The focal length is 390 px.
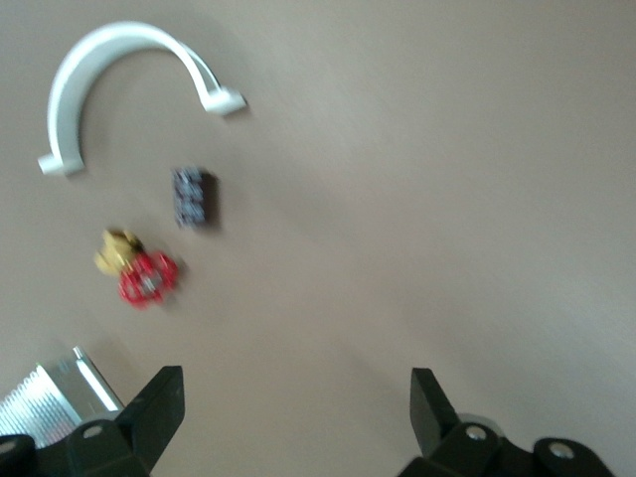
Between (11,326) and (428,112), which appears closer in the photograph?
(428,112)

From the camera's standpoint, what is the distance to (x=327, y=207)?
1.035ft

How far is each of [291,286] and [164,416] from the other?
0.659ft

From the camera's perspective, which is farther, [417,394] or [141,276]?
[141,276]

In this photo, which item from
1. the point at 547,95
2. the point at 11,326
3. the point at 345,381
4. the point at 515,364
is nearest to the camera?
the point at 547,95

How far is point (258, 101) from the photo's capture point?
0.319 meters

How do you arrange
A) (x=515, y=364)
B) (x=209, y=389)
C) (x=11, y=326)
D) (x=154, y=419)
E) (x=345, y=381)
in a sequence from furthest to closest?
(x=11, y=326) → (x=209, y=389) → (x=345, y=381) → (x=515, y=364) → (x=154, y=419)

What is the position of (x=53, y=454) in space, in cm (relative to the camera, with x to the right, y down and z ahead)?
(-7.1, 5.6, 10.2)

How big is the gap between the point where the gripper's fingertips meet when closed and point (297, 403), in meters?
0.195

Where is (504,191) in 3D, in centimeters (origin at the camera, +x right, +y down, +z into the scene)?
(13.6, -3.8, 28.4)

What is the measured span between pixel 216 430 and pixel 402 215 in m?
0.266

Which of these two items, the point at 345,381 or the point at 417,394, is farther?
the point at 345,381

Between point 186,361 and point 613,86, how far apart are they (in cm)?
40.6

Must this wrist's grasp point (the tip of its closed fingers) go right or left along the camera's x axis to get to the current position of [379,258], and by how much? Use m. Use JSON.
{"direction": "right", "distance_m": 0.057}

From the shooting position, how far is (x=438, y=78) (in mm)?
286

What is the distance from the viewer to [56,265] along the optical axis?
1.266 feet

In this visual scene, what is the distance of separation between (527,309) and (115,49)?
40.4 cm

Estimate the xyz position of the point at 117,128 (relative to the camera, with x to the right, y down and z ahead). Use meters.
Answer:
(-0.188, -0.105, 0.353)

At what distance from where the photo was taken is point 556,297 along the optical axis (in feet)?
0.929

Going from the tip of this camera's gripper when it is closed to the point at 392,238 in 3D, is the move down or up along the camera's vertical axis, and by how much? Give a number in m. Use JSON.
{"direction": "up", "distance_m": 0.065}

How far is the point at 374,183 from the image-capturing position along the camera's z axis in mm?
305

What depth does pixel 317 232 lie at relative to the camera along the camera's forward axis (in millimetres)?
320

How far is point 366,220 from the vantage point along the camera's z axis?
309 millimetres

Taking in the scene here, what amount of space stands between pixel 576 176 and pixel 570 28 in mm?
101

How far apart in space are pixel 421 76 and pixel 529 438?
292 millimetres

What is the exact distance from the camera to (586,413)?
28.7 cm

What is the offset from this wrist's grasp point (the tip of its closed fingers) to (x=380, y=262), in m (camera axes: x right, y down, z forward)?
(0.058, -0.046, 0.146)
